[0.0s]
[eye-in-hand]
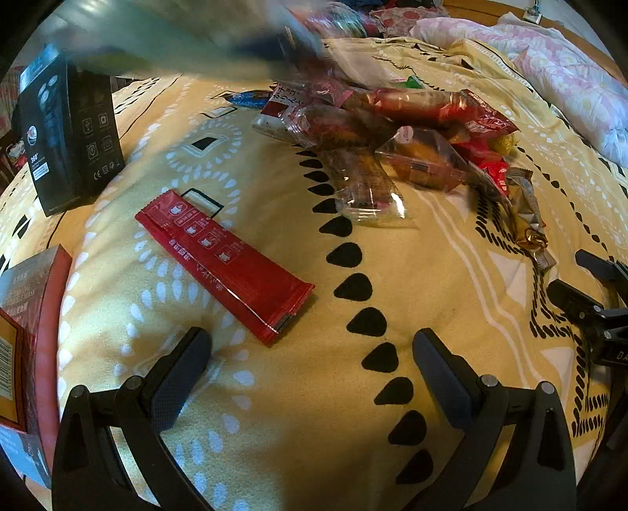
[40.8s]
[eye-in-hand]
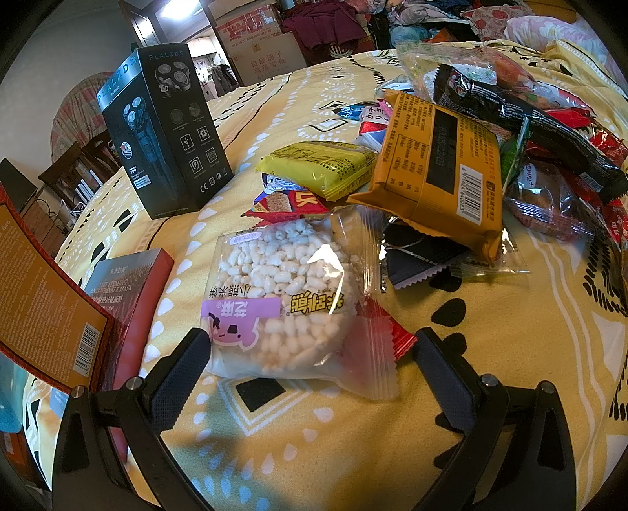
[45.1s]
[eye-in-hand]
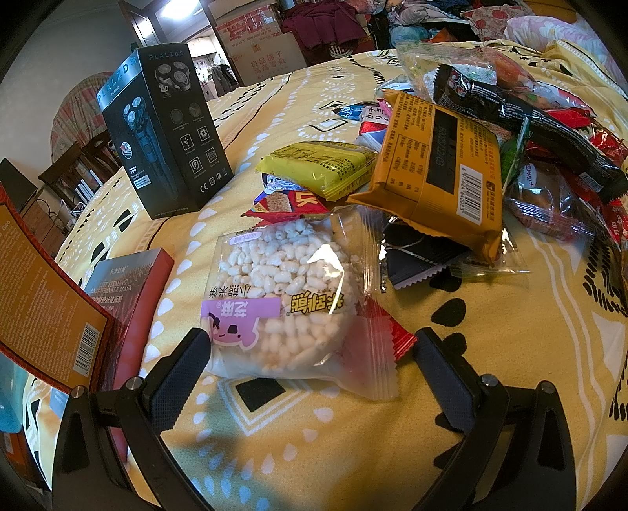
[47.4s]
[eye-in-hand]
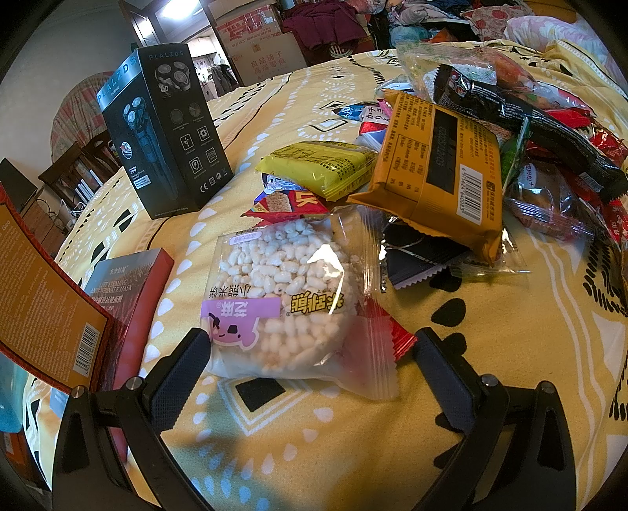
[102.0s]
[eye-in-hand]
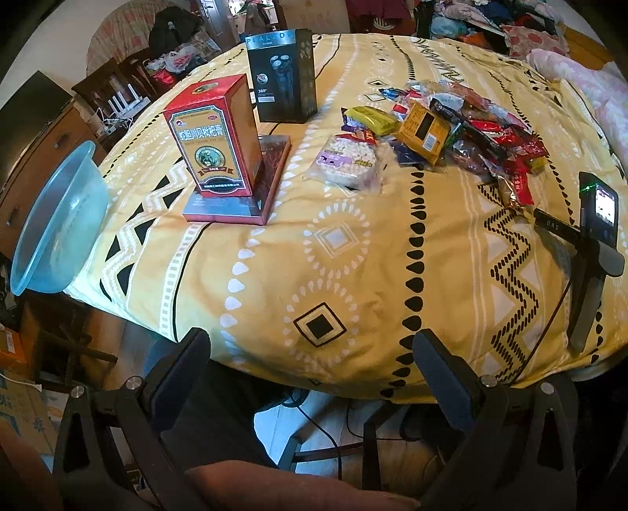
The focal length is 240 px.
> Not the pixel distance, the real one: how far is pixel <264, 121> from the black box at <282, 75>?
Around 11 centimeters.
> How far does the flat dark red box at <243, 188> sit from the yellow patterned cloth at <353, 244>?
Around 15 centimeters.
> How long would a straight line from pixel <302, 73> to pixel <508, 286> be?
Around 44 centimeters.
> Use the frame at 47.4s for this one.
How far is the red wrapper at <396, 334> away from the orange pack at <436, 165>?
Around 8 centimeters.
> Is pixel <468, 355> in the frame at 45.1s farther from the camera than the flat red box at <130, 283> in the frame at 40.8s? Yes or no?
No.
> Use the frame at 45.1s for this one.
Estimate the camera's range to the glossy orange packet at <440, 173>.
Around 10 centimeters.
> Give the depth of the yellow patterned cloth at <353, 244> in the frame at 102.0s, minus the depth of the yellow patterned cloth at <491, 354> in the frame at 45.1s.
18 centimeters.
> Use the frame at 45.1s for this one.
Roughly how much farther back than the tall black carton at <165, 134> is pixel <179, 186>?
Around 4 centimeters.
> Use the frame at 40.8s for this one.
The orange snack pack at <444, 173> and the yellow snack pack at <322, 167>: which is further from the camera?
The yellow snack pack.
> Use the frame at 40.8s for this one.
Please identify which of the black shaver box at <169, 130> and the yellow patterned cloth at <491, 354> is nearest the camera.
The yellow patterned cloth.
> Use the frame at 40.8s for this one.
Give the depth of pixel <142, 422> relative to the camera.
Around 5 centimeters.
